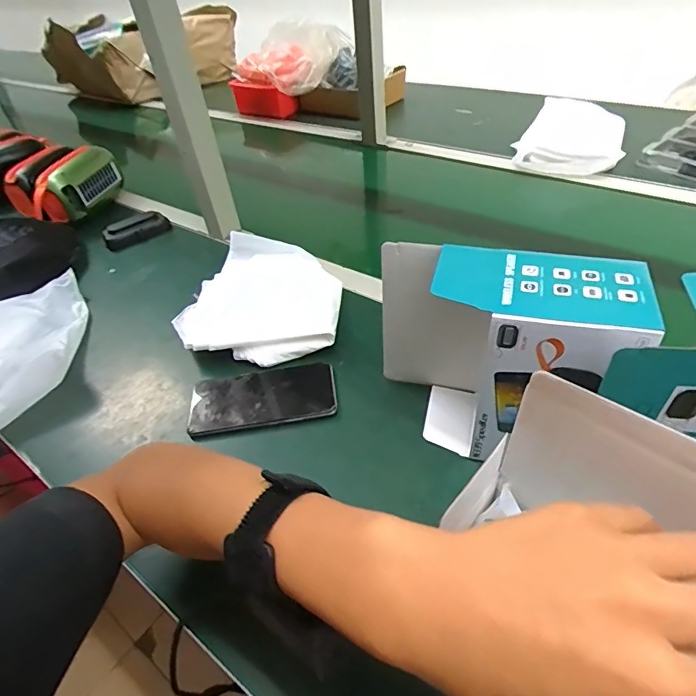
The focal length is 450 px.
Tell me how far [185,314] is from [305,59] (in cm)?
85.8

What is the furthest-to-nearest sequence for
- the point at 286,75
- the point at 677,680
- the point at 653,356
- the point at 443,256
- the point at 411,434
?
1. the point at 286,75
2. the point at 411,434
3. the point at 443,256
4. the point at 653,356
5. the point at 677,680

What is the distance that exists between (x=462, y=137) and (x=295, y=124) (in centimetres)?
44.2

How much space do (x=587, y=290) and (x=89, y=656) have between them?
1.283 metres

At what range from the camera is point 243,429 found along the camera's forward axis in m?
0.468

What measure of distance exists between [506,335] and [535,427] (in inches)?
3.22

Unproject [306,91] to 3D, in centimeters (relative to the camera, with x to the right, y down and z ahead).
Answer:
(-10.2, -63.6, 112.6)

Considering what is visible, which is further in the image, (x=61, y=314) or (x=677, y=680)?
(x=61, y=314)

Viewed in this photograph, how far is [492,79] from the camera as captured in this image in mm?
1743

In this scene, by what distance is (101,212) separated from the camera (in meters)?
0.825

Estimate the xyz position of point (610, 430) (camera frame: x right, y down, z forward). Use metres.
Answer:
(0.125, 0.039, 0.216)

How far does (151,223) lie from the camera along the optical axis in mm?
813

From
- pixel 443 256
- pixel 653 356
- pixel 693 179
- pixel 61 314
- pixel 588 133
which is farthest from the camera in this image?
pixel 588 133

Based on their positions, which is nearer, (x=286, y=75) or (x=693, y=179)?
(x=693, y=179)

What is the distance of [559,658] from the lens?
0.509ft

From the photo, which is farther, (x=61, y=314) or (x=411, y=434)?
(x=61, y=314)

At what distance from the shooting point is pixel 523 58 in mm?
1702

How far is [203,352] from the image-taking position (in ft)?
1.796

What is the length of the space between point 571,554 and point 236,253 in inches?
22.27

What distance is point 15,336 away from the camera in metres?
0.588

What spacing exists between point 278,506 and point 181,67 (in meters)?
0.599

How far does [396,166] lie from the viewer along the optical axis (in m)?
1.004

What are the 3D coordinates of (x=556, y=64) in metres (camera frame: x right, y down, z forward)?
(0.800, -1.087, 1.739)
